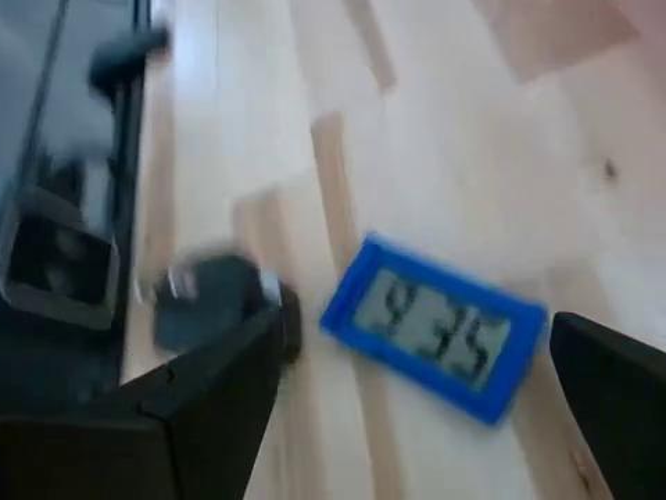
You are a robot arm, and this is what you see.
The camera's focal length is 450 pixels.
From the lens, the spot at (605, 359) is about 0.08 meters away.
The camera's distance to the spot at (647, 272) comes out to 0.12 meters.
Measured from the camera, the farther of the spot at (150, 209) and the spot at (594, 60) is the spot at (150, 209).
The camera's distance to the spot at (88, 411) comes out to 0.06 meters.
Comparing the spot at (21, 243) with the spot at (393, 415), the nearer to the camera is the spot at (393, 415).
